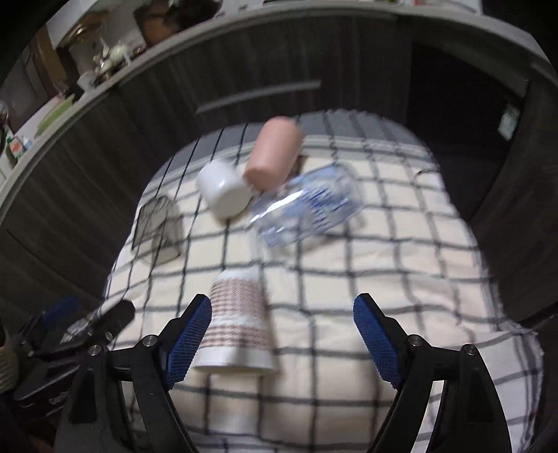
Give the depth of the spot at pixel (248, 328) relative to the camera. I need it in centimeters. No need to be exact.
17 cm, roughly.

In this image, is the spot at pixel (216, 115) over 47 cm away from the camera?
yes

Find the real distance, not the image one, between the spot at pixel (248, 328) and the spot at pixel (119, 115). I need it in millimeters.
It comes to 1205 mm.

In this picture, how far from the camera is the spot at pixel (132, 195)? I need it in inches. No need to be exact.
It's roughly 35 in from the lens.

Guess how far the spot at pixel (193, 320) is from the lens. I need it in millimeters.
91 mm or so.

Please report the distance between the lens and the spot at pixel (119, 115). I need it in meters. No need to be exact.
Roughly 0.72 m.

